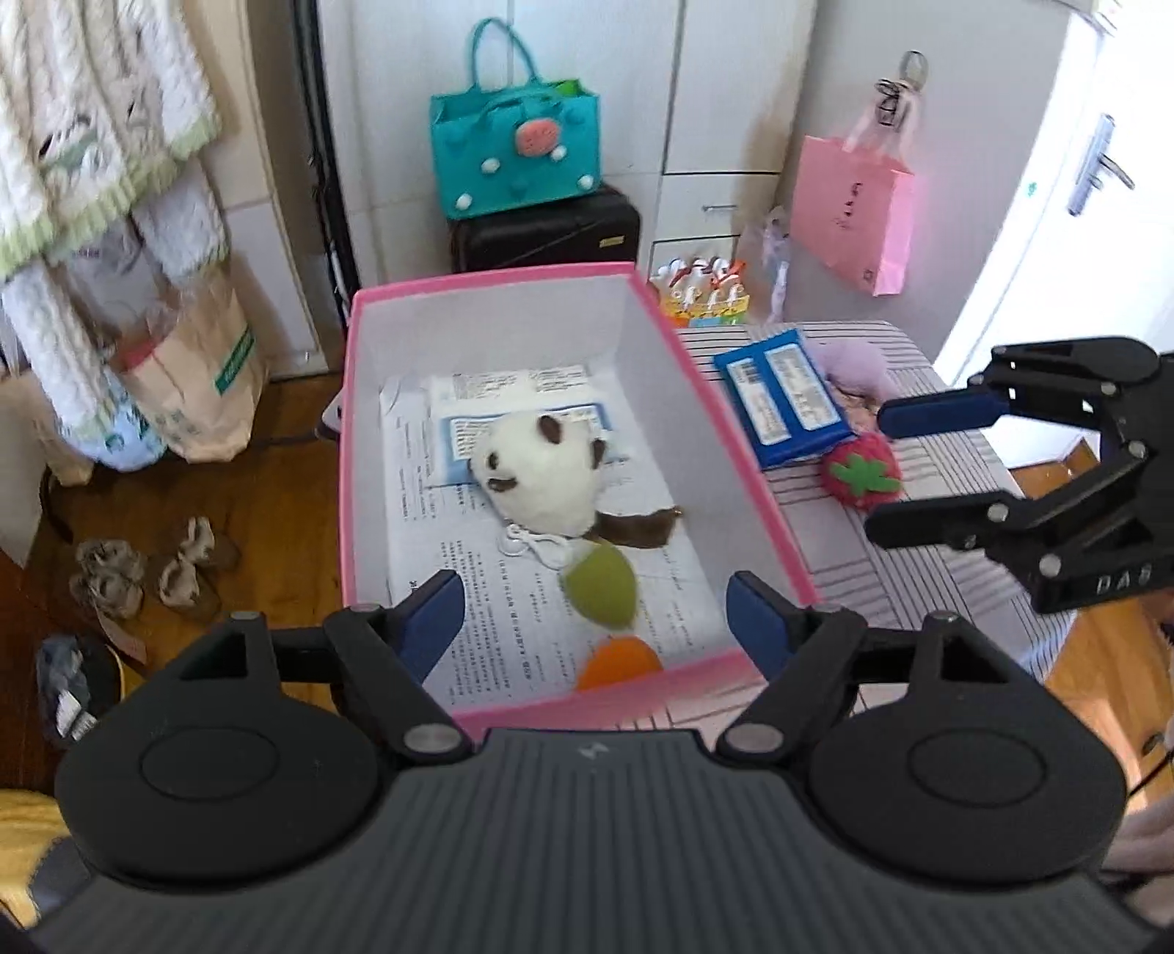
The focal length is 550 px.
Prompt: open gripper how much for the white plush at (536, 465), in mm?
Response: Around 80 millimetres across.

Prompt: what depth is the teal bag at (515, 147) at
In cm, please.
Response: The teal bag at (515, 147) sits about 81.7 centimetres away.

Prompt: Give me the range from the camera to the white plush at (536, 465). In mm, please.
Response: Maybe 309 millimetres.

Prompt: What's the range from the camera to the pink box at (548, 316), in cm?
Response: Depth: 40.2 centimetres.

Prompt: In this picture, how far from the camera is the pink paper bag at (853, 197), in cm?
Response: It's about 91.6 centimetres away.

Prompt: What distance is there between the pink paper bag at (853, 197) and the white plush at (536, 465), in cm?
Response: I get 97.1 centimetres.

